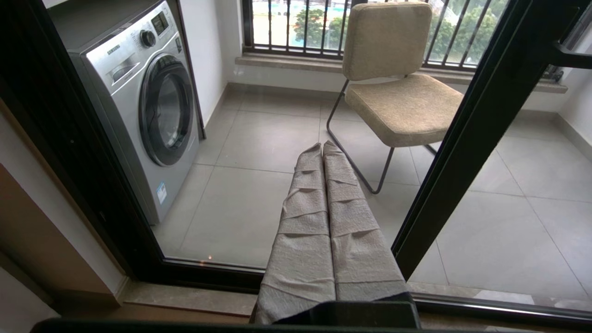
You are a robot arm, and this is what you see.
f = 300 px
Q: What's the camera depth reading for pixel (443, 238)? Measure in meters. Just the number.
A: 1.38
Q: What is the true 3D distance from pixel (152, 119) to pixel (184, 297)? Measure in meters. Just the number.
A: 0.69
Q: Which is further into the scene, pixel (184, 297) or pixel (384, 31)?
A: pixel (384, 31)
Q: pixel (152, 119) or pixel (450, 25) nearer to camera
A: pixel (152, 119)
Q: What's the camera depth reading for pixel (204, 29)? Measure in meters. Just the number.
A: 1.67
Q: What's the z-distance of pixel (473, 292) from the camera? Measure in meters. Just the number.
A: 1.18
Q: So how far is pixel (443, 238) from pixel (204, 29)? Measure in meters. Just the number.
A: 1.68
